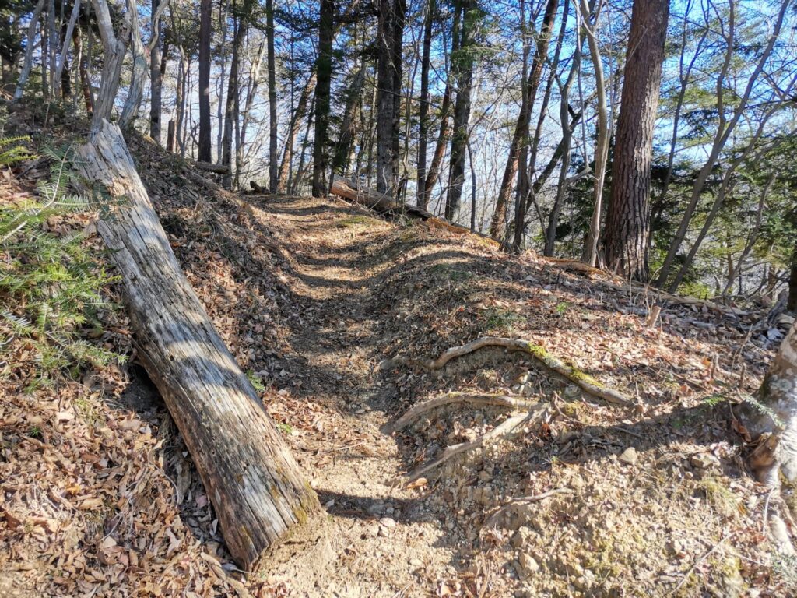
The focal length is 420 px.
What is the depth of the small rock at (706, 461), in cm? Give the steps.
Endpoints: (689, 462), (718, 459)
True span ≈ 18.7 cm
Apparent span = √((718 - 689)² + (462 - 459)²) = 29 px
Depth = focal length · true span / apparent span = 420 · 18.7 / 29 = 270.8 cm
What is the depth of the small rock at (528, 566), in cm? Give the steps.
Endpoints: (521, 552), (530, 576)
True span ≈ 16.1 cm
Apparent span = √((530 - 521)² + (576 - 552)²) = 26 px
Depth = focal length · true span / apparent span = 420 · 16.1 / 26 = 260.1 cm
